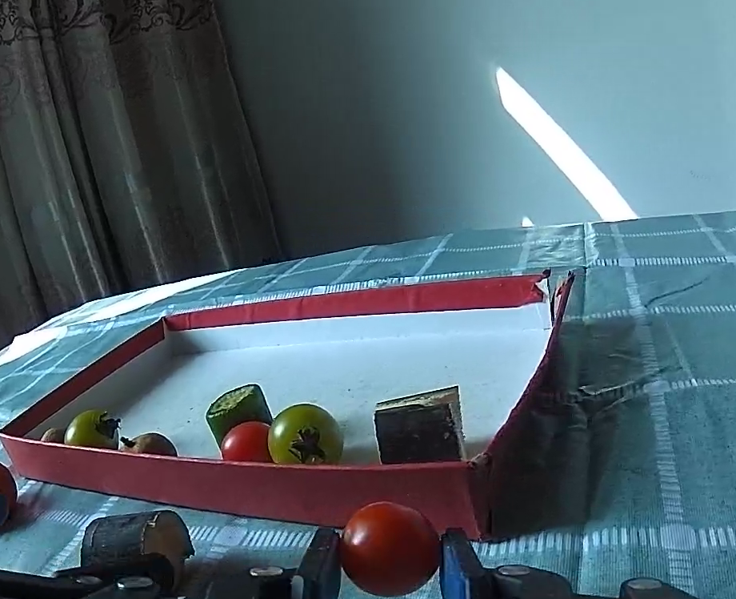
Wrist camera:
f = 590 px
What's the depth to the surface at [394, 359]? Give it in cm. Approximately 36.3 centimetres.
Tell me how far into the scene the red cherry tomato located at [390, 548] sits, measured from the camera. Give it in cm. Approximately 12.1 centimetres.
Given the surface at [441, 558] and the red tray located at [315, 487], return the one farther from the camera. Probably the red tray located at [315, 487].
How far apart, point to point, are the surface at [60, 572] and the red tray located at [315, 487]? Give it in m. Best guess: 0.132 metres.
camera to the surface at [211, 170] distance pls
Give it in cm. Looks like 139.2 centimetres.
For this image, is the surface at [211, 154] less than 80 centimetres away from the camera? No.
